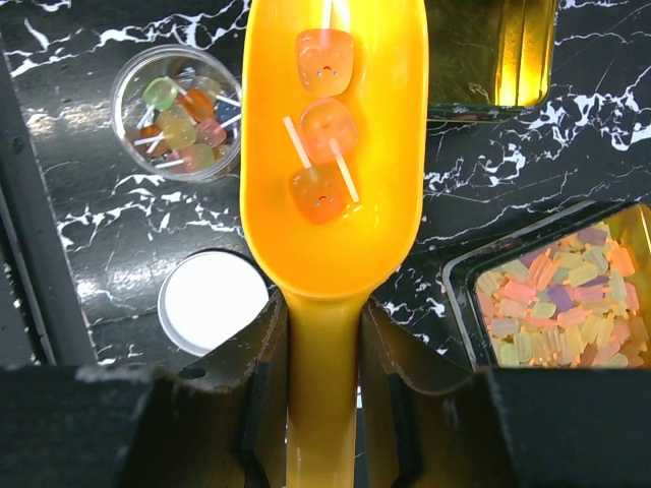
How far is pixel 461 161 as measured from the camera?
1.144 ft

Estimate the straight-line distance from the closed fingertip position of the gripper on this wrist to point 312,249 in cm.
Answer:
3.6

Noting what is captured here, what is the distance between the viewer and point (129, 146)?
0.26m

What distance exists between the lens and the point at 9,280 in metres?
0.30

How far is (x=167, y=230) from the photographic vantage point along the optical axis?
0.31m

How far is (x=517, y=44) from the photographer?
0.987ft

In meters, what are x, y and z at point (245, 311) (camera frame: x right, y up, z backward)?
(-0.069, -0.052, -0.328)

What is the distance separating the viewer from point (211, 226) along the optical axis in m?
0.32

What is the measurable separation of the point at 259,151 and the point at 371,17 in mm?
51

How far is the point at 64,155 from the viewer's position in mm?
295

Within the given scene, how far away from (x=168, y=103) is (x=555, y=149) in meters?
0.33

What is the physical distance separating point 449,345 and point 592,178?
0.684 ft

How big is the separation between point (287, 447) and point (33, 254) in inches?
11.12

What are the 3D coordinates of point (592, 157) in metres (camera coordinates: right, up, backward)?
(0.247, 0.086, -0.370)

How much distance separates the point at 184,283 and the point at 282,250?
224mm

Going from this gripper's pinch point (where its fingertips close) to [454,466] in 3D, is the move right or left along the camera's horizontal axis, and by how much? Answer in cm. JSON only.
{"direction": "right", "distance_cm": 1.7}

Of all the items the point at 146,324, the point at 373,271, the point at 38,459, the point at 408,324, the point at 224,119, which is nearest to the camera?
the point at 38,459

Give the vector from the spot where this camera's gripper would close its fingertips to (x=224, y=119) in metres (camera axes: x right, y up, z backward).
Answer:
(-0.077, 0.116, -0.148)

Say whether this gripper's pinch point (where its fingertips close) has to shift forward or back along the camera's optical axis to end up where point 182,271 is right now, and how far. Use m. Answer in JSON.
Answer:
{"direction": "forward", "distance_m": 0.166}

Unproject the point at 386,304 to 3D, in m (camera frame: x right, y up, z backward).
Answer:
(0.050, -0.049, -0.351)

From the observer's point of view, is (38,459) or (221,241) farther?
(221,241)

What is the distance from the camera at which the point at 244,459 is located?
0.07 meters

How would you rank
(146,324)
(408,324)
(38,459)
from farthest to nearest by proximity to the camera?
(408,324) > (146,324) > (38,459)

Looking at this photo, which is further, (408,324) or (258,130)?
(408,324)

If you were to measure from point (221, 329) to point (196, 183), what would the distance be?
120 millimetres

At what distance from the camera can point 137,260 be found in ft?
1.02

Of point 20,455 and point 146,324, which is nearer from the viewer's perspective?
point 20,455
